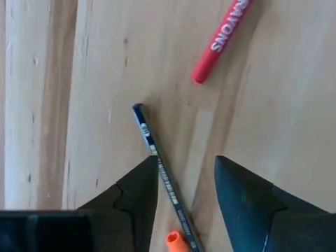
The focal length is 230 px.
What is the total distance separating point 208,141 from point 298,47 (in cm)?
7.1

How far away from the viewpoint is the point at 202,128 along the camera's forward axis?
0.458ft

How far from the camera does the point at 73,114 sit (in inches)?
5.88

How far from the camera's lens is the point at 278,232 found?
56 mm

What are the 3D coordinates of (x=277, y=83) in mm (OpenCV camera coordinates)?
(62, -24, 128)

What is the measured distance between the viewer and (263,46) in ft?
0.408

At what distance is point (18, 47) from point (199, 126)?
0.125 metres

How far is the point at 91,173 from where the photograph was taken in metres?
0.158

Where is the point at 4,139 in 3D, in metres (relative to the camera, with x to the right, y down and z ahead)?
(-0.117, 0.010, 0.161)

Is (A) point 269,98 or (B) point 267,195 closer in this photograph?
(B) point 267,195

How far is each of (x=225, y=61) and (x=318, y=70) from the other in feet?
0.167

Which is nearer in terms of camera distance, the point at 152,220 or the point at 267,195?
the point at 267,195

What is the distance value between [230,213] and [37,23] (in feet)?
0.495

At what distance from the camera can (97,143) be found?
15.2 cm

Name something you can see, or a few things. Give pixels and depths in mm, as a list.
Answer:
- short red paper-wrapped crayon (220, 40): 121 mm

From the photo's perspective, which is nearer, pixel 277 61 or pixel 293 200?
pixel 293 200

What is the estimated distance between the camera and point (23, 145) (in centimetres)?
16.0

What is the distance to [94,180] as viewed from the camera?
0.159 m
